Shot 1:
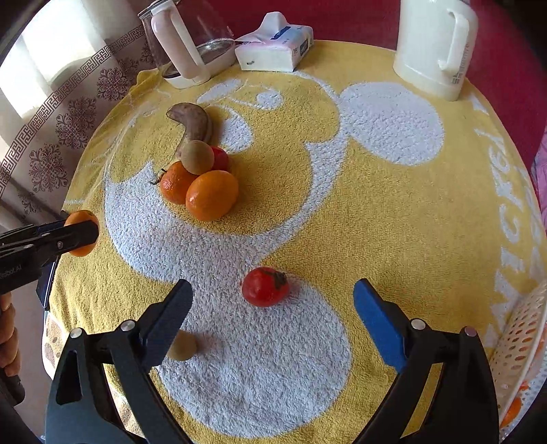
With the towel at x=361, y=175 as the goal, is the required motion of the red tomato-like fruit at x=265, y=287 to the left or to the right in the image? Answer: right
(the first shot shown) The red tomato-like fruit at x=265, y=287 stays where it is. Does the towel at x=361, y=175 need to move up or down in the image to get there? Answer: down
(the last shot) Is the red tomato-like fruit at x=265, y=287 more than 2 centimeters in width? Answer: yes
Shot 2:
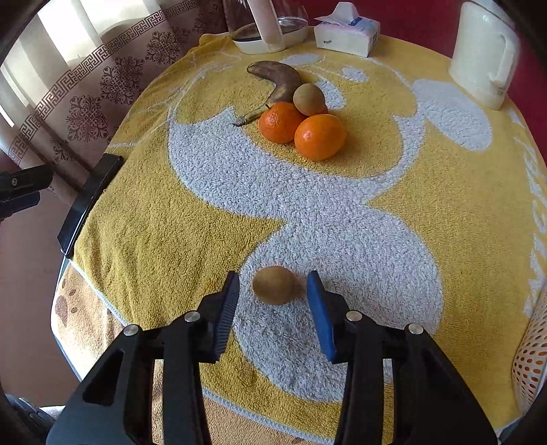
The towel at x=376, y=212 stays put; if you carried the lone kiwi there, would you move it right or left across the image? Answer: right
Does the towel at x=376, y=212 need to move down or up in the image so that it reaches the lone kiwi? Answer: down
